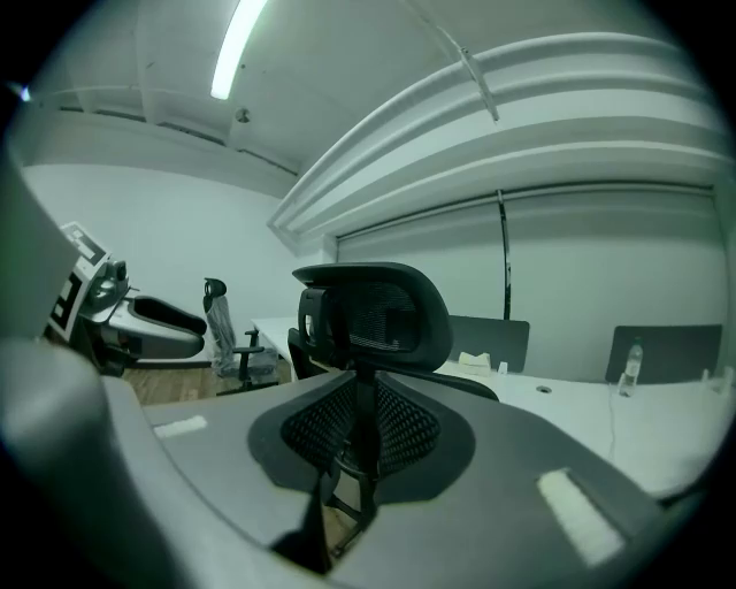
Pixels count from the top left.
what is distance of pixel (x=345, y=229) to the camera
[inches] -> About 69.6 in.
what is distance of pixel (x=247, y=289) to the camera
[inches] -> About 75.8 in.
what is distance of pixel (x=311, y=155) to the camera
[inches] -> About 84.0 in.
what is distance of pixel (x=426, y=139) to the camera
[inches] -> About 34.3 in.
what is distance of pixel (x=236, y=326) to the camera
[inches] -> About 70.9 in.
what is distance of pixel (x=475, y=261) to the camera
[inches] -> About 38.2 in.
